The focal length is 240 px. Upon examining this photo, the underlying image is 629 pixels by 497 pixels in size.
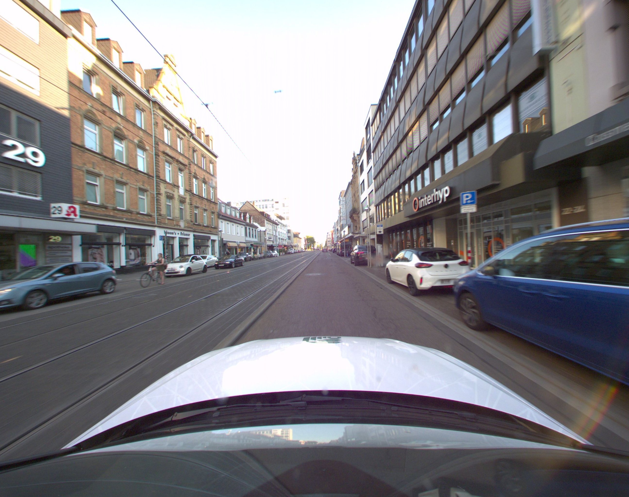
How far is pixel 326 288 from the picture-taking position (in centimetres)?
901

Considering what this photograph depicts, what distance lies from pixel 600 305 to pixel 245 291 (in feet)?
27.5

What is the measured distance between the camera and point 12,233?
12.5m

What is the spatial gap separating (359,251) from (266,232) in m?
51.4

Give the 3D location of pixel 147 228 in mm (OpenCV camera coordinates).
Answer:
(-15971, -1666, 21957)

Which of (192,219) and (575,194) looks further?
(192,219)

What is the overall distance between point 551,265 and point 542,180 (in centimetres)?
504

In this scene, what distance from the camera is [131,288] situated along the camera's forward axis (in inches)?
444

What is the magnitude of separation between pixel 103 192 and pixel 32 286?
13.6 m

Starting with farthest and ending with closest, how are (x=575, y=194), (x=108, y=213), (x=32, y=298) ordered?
(x=108, y=213) → (x=32, y=298) → (x=575, y=194)

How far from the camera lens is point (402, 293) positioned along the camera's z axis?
7714 millimetres

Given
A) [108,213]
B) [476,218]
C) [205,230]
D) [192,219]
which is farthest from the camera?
[205,230]

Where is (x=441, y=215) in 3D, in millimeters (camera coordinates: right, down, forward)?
(7519, -1885, 14417)

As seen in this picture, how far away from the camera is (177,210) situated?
86.0 feet

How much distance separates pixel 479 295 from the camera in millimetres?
3944

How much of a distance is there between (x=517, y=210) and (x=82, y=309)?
53.3ft

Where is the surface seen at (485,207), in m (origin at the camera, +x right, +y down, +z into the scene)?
(7.19, -1.70, 10.18)

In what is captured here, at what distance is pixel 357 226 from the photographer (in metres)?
48.4

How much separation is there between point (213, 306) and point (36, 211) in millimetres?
15513

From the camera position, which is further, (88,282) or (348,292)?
(88,282)

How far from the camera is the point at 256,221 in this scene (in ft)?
219

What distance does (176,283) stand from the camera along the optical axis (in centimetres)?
1157

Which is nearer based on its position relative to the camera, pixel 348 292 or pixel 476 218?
pixel 348 292
